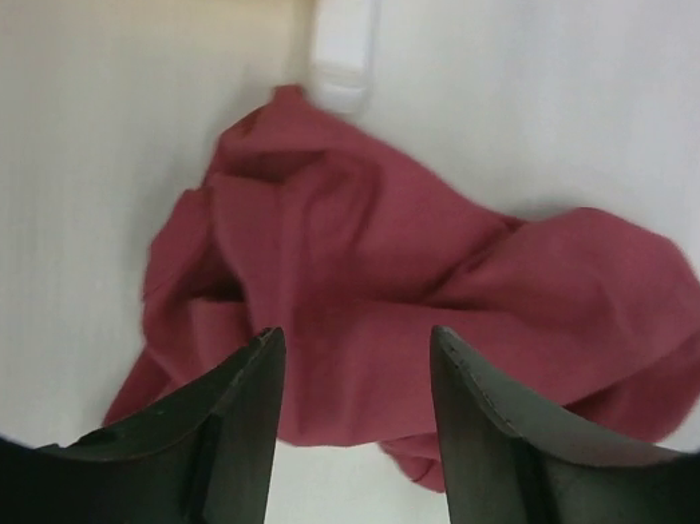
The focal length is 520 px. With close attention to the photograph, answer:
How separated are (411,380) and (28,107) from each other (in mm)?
219

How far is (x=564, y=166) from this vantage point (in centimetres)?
32.6

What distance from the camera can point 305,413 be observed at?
0.23m

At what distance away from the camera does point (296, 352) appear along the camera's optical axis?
0.751 feet

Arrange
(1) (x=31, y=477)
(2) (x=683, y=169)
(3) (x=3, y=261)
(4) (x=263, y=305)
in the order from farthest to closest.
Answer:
(2) (x=683, y=169)
(3) (x=3, y=261)
(4) (x=263, y=305)
(1) (x=31, y=477)

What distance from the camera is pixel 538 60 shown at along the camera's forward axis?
1.030ft

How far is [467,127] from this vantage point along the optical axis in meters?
0.30

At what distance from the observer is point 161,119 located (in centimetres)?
25.8

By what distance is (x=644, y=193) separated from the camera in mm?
346

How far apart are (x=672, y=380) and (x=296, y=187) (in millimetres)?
263

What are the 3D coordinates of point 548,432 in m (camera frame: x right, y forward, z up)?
(0.029, 0.075, -0.025)

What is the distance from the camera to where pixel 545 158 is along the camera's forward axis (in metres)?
0.32

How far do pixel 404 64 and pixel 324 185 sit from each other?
0.09 m

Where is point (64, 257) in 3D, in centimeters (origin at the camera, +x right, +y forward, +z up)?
(-13.8, 25.1, 0.2)

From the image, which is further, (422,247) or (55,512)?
(422,247)

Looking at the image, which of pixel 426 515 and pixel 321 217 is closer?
pixel 321 217

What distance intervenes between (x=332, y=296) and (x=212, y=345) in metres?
0.06

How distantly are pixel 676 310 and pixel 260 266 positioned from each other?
0.26 metres

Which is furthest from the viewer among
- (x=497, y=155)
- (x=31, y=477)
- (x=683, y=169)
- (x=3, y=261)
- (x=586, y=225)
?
(x=683, y=169)

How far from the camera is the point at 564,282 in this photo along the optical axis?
29.6cm

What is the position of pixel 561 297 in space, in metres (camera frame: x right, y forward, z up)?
(0.122, 0.300, -0.021)

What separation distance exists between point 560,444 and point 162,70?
251 millimetres

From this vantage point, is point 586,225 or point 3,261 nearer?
point 3,261
